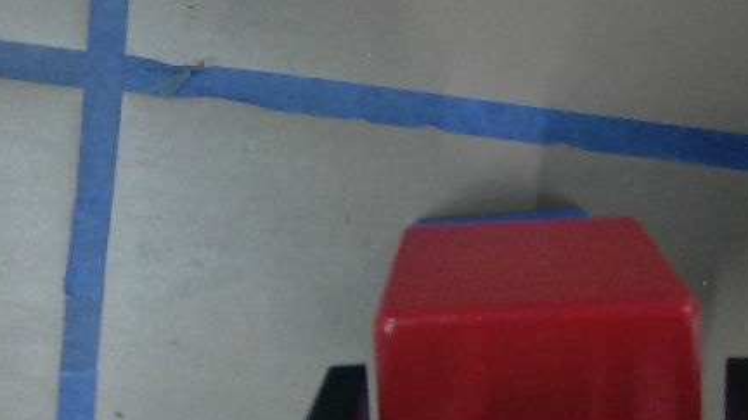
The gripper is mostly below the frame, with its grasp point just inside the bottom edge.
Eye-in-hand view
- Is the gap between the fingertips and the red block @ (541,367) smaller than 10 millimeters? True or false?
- False
